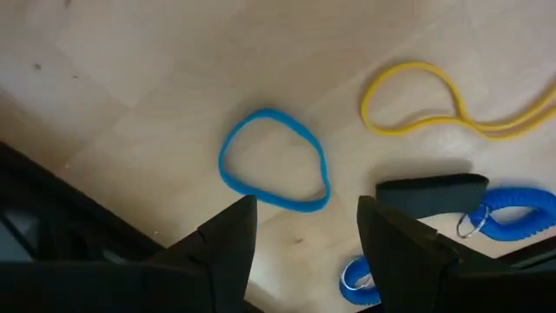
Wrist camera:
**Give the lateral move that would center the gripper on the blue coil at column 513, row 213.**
13.6cm to the right.

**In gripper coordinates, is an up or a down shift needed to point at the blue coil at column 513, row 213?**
Down.

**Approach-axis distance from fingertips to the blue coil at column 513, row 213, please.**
~5.6cm.

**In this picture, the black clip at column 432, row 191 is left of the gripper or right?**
Right.

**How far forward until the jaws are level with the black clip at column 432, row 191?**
~3.6cm.

